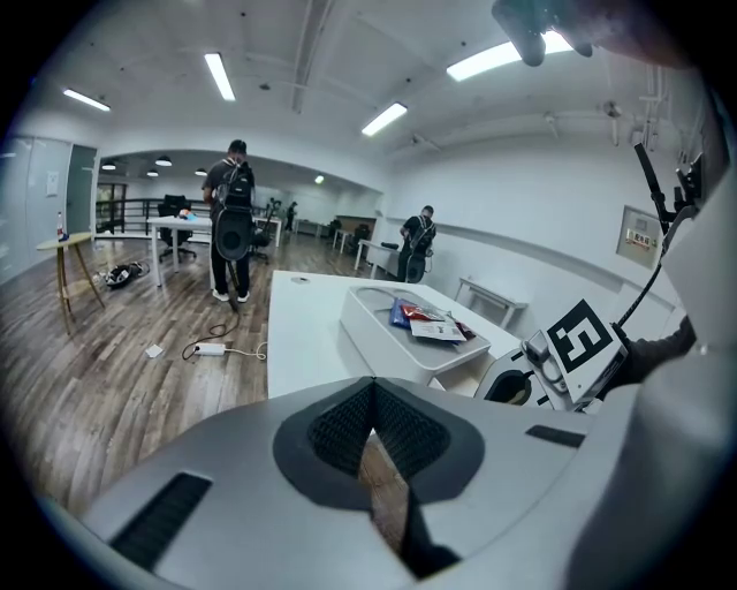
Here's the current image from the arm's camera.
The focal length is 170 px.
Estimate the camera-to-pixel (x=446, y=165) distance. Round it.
9 ft
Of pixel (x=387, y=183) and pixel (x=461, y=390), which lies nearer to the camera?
pixel (x=461, y=390)
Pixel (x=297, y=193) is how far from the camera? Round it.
15 ft
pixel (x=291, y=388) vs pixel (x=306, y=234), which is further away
pixel (x=306, y=234)
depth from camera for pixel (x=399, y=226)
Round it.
13 ft
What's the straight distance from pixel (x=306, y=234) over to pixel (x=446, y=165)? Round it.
14 ft
